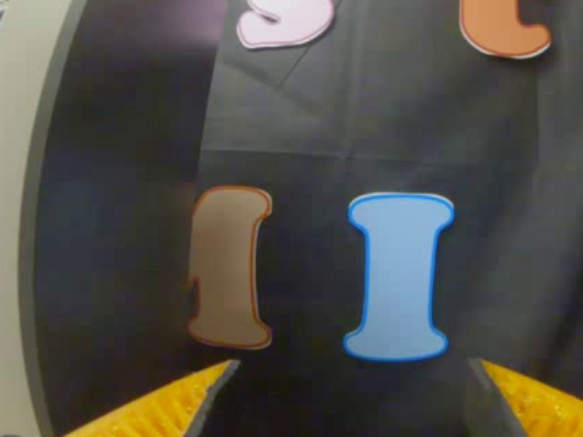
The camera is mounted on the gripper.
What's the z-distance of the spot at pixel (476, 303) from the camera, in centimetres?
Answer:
65.7 centimetres
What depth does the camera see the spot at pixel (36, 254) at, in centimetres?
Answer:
29.6 centimetres
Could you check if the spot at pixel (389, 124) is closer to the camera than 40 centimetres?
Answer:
no
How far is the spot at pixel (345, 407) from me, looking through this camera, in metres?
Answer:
0.702 metres
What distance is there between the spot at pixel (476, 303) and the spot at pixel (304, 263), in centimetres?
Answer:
28.2 centimetres
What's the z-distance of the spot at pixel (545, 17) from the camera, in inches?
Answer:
24.3 inches
